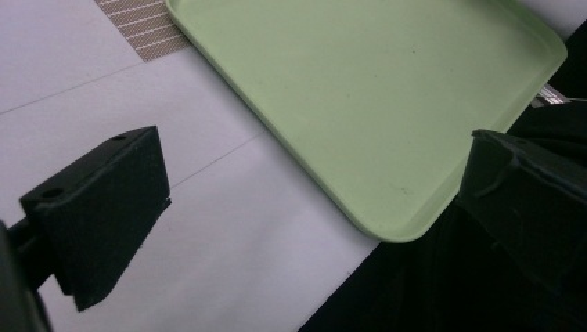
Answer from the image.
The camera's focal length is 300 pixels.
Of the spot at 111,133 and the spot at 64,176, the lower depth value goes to the spot at 64,176.
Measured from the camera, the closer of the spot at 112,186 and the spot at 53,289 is the spot at 112,186.
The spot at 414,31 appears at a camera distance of 306 mm.
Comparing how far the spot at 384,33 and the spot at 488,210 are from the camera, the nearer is the spot at 488,210.
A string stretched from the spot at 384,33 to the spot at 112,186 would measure 291 mm.
